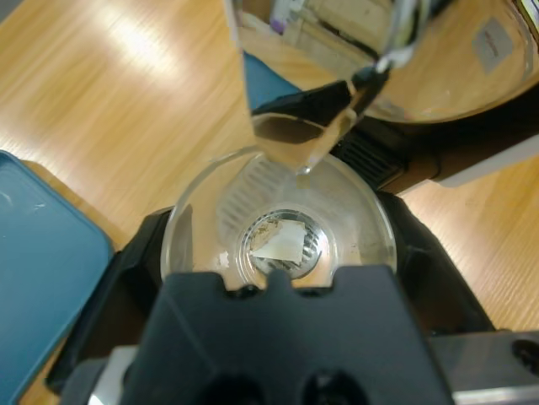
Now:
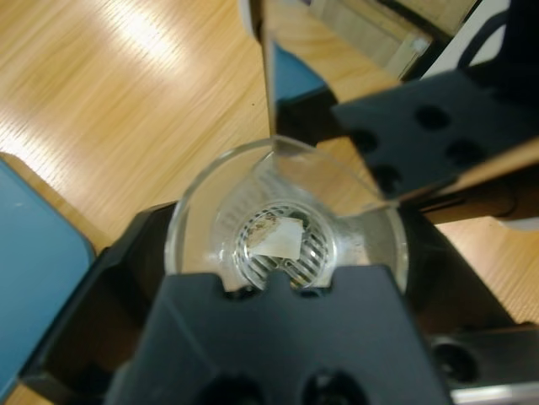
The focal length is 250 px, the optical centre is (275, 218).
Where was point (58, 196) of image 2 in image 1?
[77, 196]
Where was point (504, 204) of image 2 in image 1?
[437, 167]
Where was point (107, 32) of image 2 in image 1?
[116, 49]
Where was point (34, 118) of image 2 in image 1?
[54, 128]
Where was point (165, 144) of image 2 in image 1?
[171, 146]
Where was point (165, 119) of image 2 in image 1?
[170, 124]
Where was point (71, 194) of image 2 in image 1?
[88, 194]
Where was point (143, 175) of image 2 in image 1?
[152, 175]
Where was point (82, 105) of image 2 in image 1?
[96, 115]
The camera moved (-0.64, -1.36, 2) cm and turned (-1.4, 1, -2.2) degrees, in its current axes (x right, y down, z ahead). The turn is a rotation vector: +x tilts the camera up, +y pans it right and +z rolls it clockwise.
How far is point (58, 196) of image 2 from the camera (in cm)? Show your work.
Match in image 1: (77, 196)
Lens distortion: small
Corrected for the turn = (77, 196) rotated by (1.4, -1, 2.2) degrees = (70, 182)
Shift in y = 182 - 196 = -14 px
Pixels from centre = 182 - 218 = -36 px
Depth = (focal length * move down - pixels from centre * move ahead) / shift = (250 * (-1.36) - (-36) * 2) / (-14) = (-340 - (-72)) / (-14) = -268 / (-14) = 19.1 cm
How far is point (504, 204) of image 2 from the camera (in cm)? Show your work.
Match in image 1: (437, 167)
Lens distortion: small
Corrected for the turn = (437, 167) rotated by (1.4, -1, 2.2) degrees = (434, 167)
Shift in x = 434 - 504 = -70 px
Pixels from centre = 434 - 275 = 159 px
Depth = (focal length * move right - pixels from centre * move ahead) / shift = (250 * (-0.64) - 159 * 2) / (-70) = (-160 - 318) / (-70) = -478 / (-70) = 6.8 cm
